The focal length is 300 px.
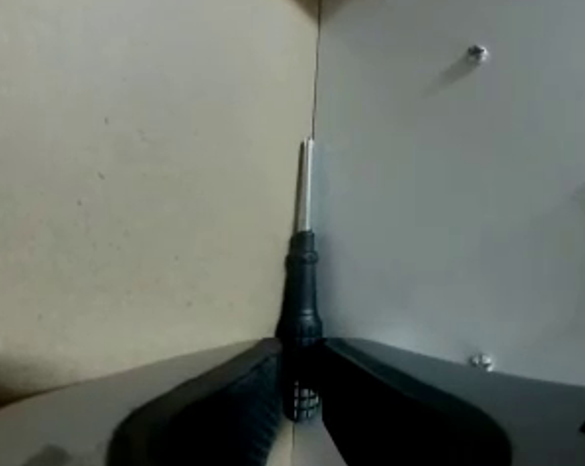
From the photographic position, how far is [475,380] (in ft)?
0.219

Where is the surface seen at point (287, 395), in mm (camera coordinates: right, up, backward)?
(-2, -64, -112)

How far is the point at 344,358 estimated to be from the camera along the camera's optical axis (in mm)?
94

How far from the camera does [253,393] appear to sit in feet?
0.281

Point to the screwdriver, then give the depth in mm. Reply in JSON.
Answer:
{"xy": [303, 283], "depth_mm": 115}

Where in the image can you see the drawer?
(510,182)

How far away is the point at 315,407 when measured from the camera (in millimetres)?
112

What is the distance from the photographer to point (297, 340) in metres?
0.109

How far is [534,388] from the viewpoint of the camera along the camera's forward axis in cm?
5.6

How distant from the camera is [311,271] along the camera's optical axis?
0.116 m

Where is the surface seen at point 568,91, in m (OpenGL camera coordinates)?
(0.076, 0.036, -0.058)

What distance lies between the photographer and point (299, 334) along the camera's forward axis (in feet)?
0.360
